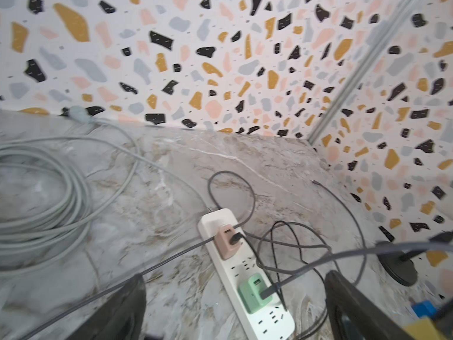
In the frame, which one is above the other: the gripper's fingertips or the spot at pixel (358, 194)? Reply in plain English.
The spot at pixel (358, 194) appears above the gripper's fingertips in the frame.
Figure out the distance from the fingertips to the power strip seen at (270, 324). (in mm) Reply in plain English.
Distance from the fingertips to the power strip seen at (270, 324): 280 mm.
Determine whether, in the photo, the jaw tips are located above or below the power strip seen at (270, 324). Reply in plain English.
In the photo, the jaw tips are above the power strip seen at (270, 324).
